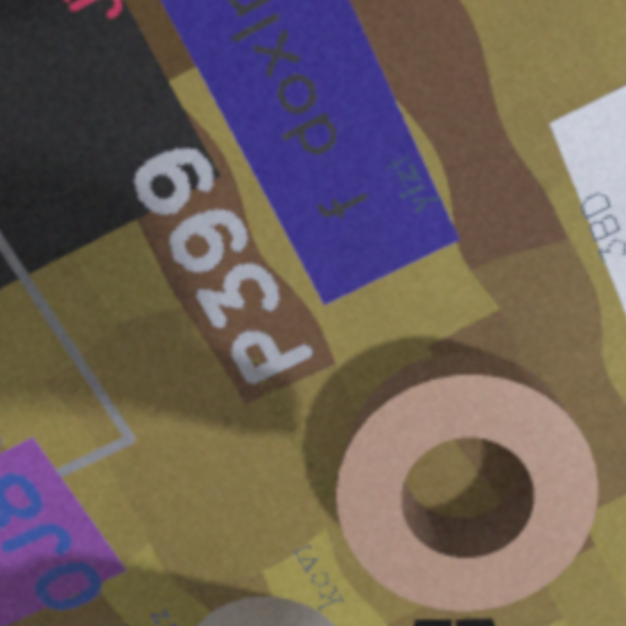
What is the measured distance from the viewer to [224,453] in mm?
172

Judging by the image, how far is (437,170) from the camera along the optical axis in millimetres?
148

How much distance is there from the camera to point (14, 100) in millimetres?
162

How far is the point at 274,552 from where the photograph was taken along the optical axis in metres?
0.18

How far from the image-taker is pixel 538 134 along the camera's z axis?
0.14 metres
